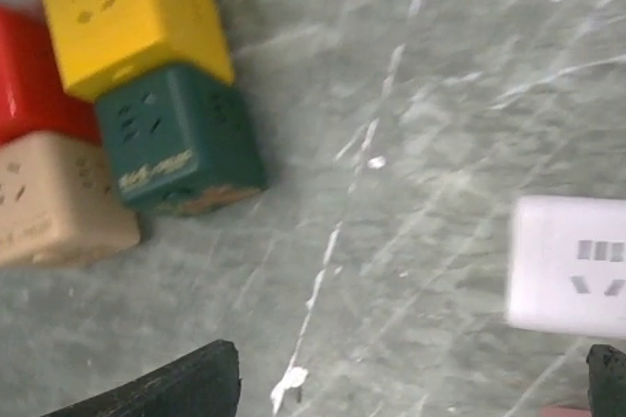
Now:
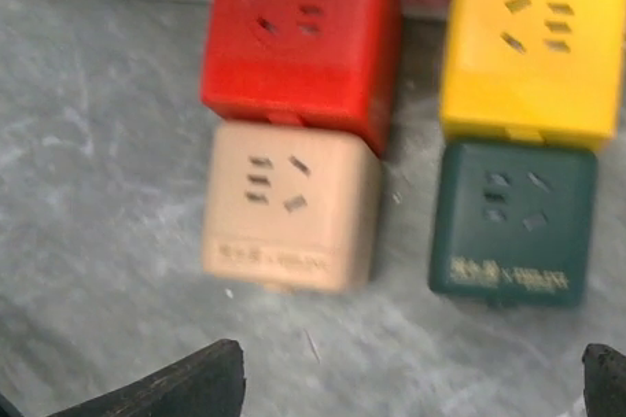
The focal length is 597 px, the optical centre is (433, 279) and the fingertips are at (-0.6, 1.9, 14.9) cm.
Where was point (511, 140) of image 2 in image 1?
[120, 81]
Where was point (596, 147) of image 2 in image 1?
[180, 56]
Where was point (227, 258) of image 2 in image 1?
out of view
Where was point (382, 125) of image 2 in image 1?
[74, 117]
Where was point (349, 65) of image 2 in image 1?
[4, 85]
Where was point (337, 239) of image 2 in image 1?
[49, 202]
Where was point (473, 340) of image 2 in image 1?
[233, 245]
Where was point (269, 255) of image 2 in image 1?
[18, 234]
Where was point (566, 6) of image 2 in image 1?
out of view
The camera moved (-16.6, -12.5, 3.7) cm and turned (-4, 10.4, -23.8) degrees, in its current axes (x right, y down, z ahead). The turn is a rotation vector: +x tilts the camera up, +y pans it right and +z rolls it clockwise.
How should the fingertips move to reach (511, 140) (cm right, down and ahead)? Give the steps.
Same point in image 1: (120, 81)
Lens distortion: small
Corrected for the turn = (120, 81) rotated by (4, -10.4, 23.8) degrees = (93, -141)
Parallax in x = 93 − 511 = -418 px
Pixels from centre = 93 − 433 = -340 px
Depth = (focal length × move right − pixels from centre × move ahead) / parallax = (597 × (-16.6) − (-340) × 3.7) / (-418) = (-9910.2 − (-1258)) / (-418) = -8652.2 / (-418) = 20.7 cm
Right of the camera = (x − centre x) × depth / focal length = (511 − 433) × 20.7 / 597 = 2.7 cm
Down from the camera = (y − centre y) × depth / focal length = (140 − 279) × 20.7 / 597 = -4.8 cm
From the fingertips = (right, down, depth) − fingertips = (2.7, -4.8, 20.7) − (-0.6, 1.9, 14.9) = (3.3, -6.7, 5.8) cm
Between the fingers? no
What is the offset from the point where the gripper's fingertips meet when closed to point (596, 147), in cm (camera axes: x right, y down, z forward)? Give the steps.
Same point in image 1: (180, 56)
Lens distortion: small
Corrected for the turn = (180, 56) rotated by (4, -10.4, 23.8) degrees = (171, -132)
Parallax in x = 171 − 596 = -425 px
Pixels from centre = 171 − 433 = -262 px
Depth = (focal length × move right − pixels from centre × move ahead) / parallax = (597 × (-16.6) − (-262) × 3.7) / (-425) = (-9910.2 − (-969.4)) / (-425) = -8940.8 / (-425) = 21.0 cm
Right of the camera = (x − centre x) × depth / focal length = (596 − 433) × 21.0 / 597 = 5.7 cm
Down from the camera = (y − centre y) × depth / focal length = (147 − 279) × 21.0 / 597 = -4.6 cm
From the fingertips = (right, down, depth) − fingertips = (5.7, -4.6, 21.0) − (-0.6, 1.9, 14.9) = (6.3, -6.5, 6.1) cm
Between the fingers? no
